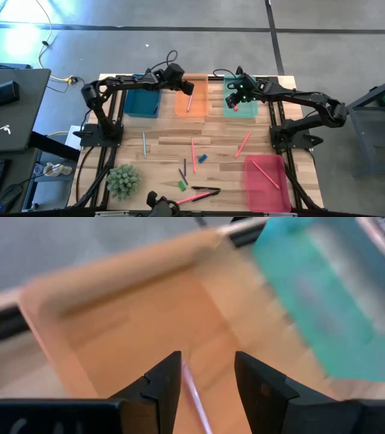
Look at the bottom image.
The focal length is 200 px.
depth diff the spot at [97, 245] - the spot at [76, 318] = 870 mm
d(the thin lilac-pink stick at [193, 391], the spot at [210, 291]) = 130 mm
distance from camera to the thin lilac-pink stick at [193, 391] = 212 mm
